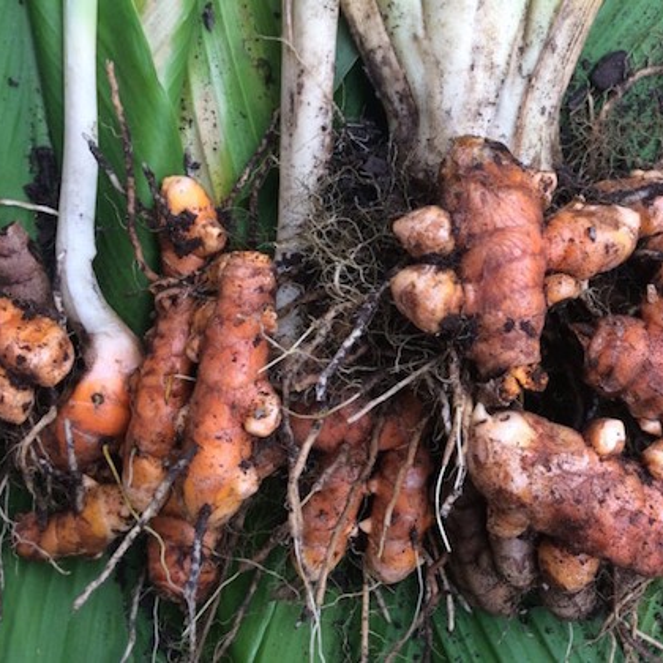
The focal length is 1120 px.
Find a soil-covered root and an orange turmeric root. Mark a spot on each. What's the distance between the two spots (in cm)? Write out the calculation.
Soil-covered root: at (501, 261), depth ~ 33.0 cm
Orange turmeric root: at (231, 390), depth ~ 34.4 cm
Gap across the image ~ 9.2 cm
Depth gap = 34.4 - 33.0 = 1.4 cm
Total distance = sqrt(gap across the image**2 + depth gap**2) = sqrt(9.2**2 + 1.4**2) = 9.3 cm
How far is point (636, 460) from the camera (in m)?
0.357
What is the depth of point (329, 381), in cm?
35.8
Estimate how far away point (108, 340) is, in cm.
36.4
